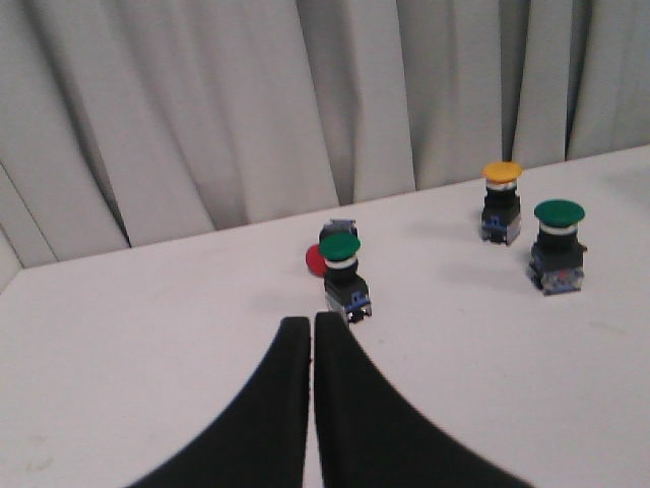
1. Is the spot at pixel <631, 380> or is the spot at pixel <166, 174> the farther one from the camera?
spot at pixel <166, 174>
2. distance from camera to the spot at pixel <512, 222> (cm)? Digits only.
50.9
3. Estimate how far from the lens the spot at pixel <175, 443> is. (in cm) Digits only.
37.0
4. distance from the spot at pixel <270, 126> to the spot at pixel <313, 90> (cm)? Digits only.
6.6
